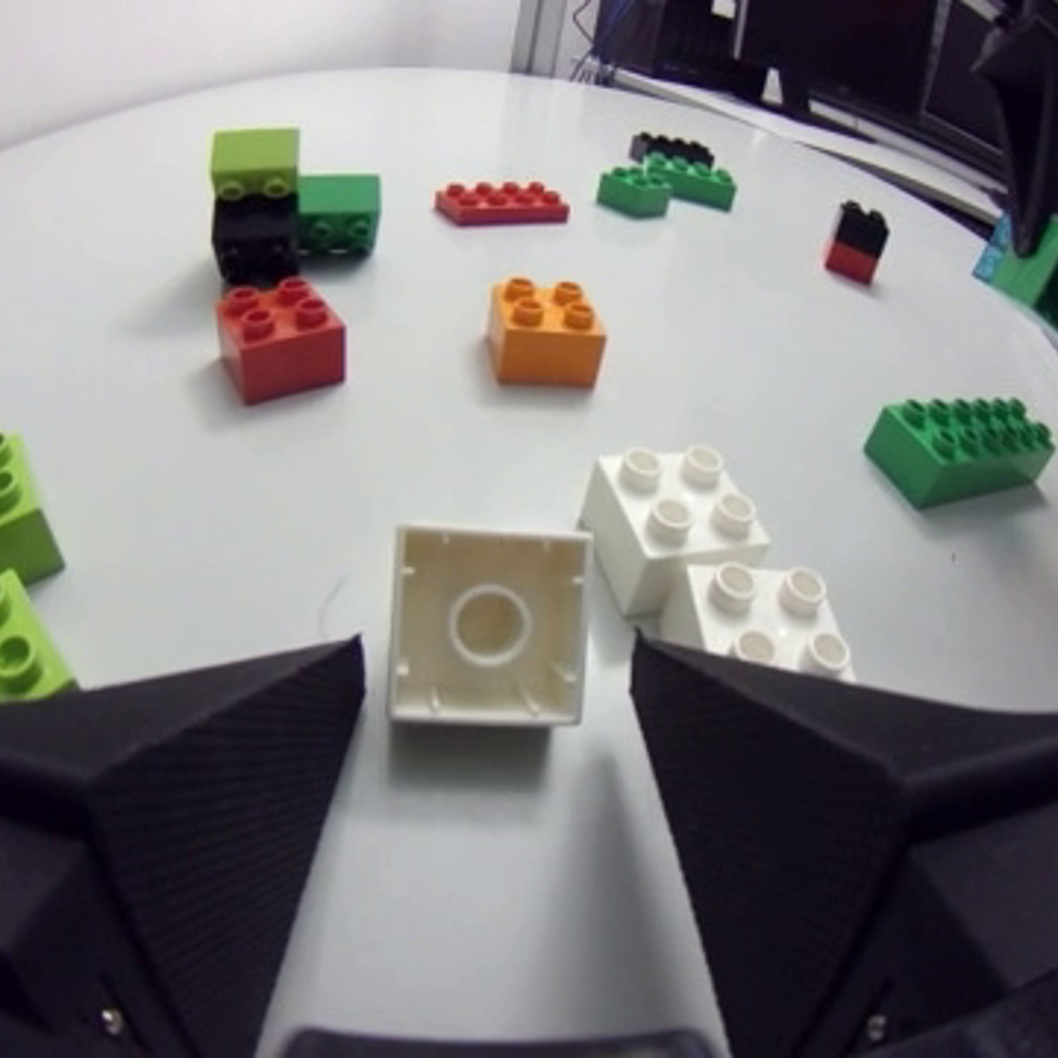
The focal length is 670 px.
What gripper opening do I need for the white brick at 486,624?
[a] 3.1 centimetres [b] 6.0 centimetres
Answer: a
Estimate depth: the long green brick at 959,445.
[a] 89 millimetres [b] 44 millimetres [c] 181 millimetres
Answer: c
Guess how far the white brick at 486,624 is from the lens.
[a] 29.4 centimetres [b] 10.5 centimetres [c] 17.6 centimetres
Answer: b
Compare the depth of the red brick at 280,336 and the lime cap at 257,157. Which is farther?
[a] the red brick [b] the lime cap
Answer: b
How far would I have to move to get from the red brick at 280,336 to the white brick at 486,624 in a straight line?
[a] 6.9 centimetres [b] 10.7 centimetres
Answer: b
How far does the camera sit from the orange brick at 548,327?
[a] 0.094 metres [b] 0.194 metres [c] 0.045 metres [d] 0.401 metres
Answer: b
